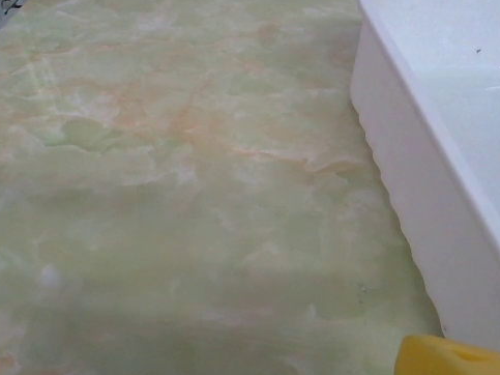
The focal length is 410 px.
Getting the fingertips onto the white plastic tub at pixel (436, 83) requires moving 15.3 cm to the right, 1.3 cm up and 19.6 cm forward.
